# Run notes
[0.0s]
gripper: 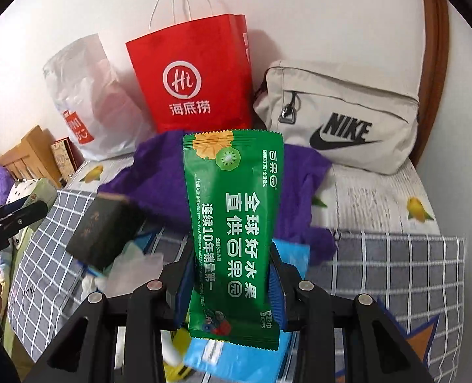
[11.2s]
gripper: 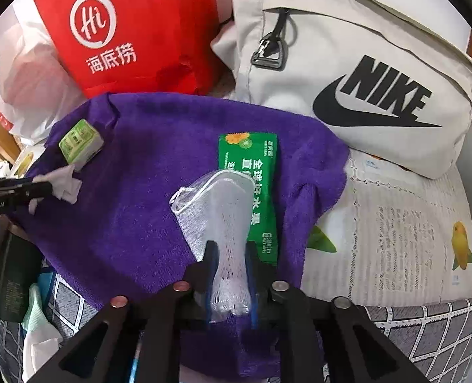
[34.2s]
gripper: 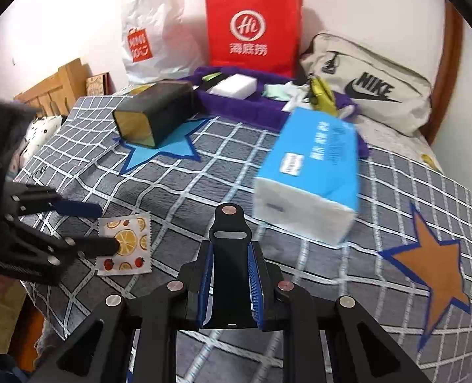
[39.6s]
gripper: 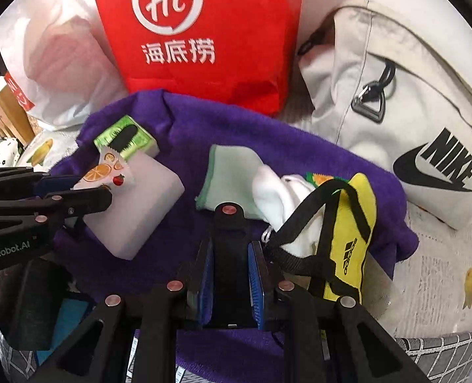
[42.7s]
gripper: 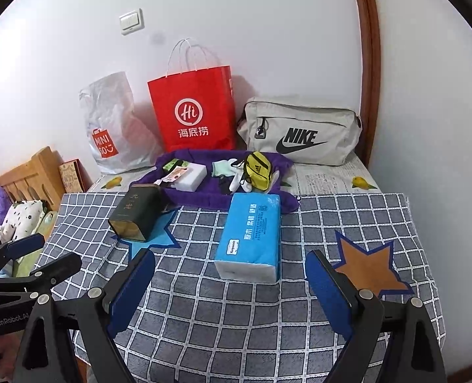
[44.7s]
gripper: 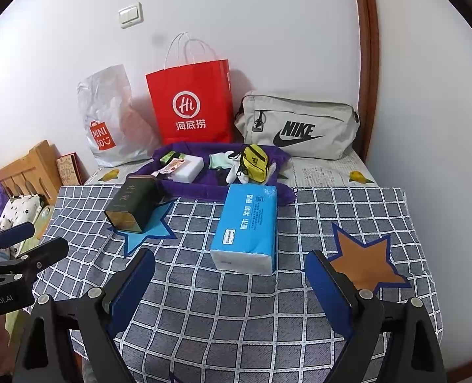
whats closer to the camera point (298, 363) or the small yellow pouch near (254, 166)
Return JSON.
{"estimate": "point (298, 363)"}
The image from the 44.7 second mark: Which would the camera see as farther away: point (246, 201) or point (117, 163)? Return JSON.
{"estimate": "point (117, 163)"}
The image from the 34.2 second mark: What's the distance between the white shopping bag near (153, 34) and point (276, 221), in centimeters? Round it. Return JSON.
{"estimate_cm": 51}
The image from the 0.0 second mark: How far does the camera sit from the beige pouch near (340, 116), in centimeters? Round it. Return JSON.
{"estimate_cm": 31}
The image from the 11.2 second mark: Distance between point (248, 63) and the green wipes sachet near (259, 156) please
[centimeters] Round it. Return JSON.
{"estimate_cm": 9}
